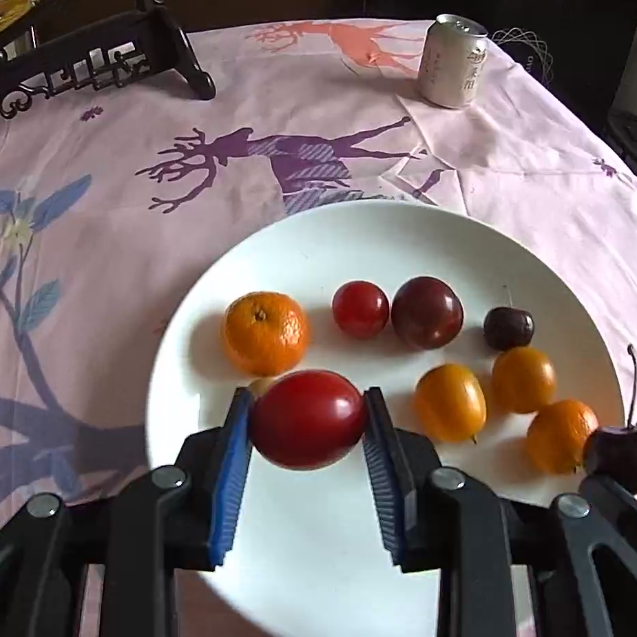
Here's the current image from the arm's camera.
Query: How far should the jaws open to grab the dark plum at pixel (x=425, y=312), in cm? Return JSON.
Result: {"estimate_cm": 3.8}
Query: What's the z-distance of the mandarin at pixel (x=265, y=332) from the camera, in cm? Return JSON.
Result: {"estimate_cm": 20.2}
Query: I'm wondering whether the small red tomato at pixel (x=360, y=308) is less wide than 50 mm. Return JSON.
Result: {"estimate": true}
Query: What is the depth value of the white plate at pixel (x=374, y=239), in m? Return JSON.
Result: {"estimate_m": 0.261}
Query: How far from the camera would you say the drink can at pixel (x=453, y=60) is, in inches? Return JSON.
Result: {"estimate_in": 13.8}
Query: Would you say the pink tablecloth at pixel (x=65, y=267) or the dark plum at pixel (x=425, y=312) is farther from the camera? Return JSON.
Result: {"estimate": "pink tablecloth"}
